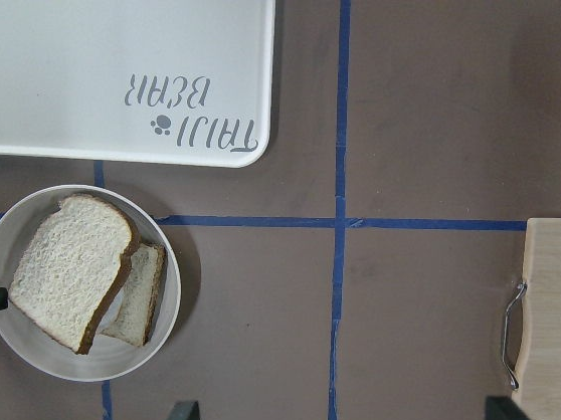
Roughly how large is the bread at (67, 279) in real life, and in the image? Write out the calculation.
Physical size ~ 13.3 cm
Edge pixels: (42, 329), (108, 203)
Size in pixels = sqrt((108 - 42)**2 + (329 - 203)**2) = 142 px
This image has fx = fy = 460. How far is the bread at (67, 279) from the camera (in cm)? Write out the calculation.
Depth = focal length * physical size / size in pixels = 460 * 13.3 / 142 = 43.1 cm
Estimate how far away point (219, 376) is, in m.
0.498
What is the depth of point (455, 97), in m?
0.456
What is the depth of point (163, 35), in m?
0.451
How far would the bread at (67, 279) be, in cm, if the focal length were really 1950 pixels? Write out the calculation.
Depth = focal length * physical size / size in pixels = 1950 * 13.3 / 142 = 182.6 cm
